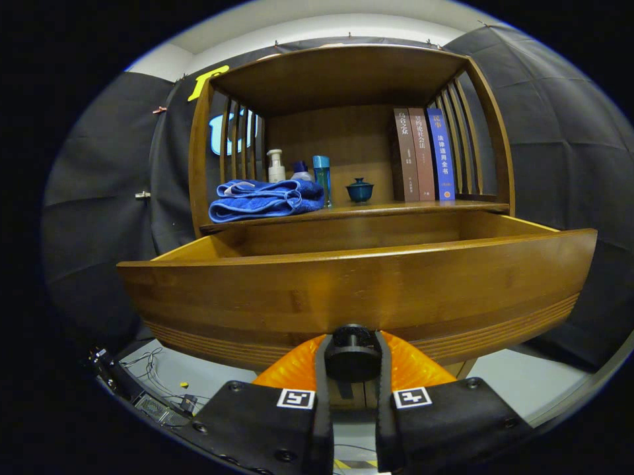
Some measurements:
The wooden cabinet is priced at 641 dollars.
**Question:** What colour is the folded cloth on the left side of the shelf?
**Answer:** Blue

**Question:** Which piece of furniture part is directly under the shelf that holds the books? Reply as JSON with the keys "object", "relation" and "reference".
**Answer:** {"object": "open drawer", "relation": "under", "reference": "shelf with books"}

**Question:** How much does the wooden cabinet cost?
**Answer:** 641 dollars

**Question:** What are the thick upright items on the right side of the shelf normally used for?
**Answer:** Reading

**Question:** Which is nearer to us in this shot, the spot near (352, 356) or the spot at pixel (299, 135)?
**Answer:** the spot near (352, 356)

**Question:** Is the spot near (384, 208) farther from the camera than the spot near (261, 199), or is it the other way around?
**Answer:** the spot near (261, 199)

